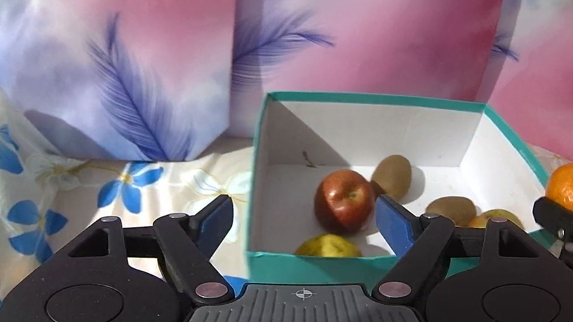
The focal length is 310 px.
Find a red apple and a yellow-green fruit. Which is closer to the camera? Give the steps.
Red apple: pixel (346, 202), depth ≈ 29.4 cm
Yellow-green fruit: pixel (329, 247), depth ≈ 23.6 cm
Comparison: 23.6 < 29.4
Closer: yellow-green fruit
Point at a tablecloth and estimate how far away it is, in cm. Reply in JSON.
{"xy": [73, 183], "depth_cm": 33.1}
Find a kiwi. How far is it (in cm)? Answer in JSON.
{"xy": [393, 177], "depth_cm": 34.0}
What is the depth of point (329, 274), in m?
0.183
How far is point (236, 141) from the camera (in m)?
0.432
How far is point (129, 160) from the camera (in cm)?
37.9
